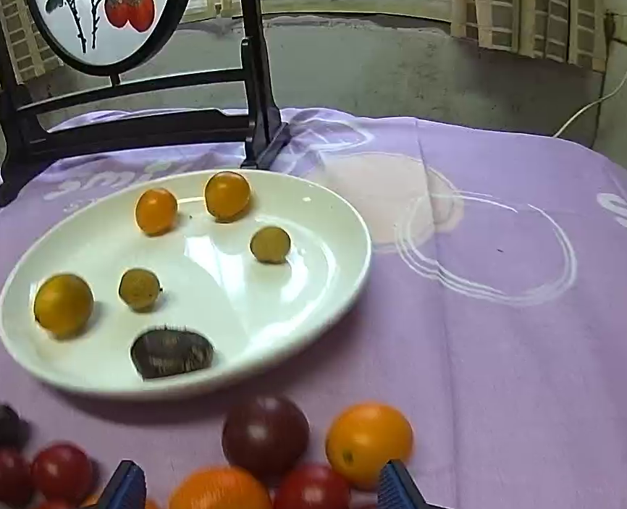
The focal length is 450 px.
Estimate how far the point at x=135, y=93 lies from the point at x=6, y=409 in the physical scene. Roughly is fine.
About 39 cm.
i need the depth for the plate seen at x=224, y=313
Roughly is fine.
About 27 cm.
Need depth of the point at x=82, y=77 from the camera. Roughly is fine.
About 110 cm.
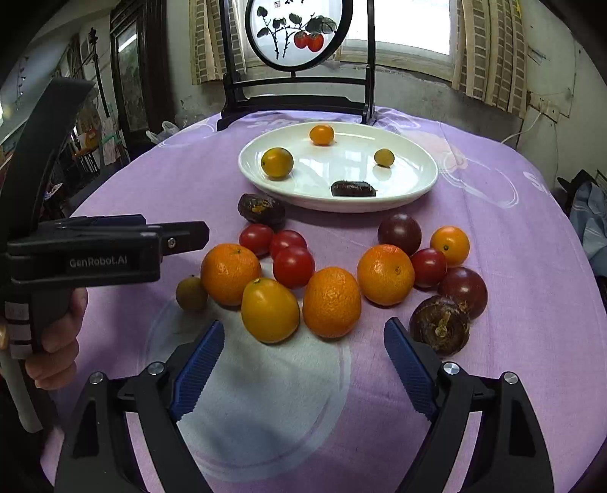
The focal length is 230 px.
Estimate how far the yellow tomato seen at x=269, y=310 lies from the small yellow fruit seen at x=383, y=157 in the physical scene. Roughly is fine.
About 26 cm.
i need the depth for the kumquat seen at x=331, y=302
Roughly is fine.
About 13 cm.
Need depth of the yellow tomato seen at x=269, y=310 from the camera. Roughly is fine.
About 13 cm.
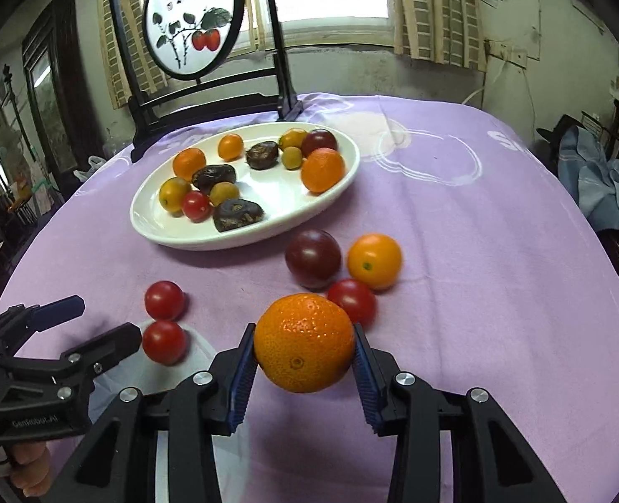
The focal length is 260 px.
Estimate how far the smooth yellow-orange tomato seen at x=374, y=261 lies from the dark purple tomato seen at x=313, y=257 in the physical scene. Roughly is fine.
About 4 cm.
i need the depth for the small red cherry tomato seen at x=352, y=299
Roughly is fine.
About 14 cm.
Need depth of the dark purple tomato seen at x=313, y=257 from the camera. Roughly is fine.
About 16 cm.
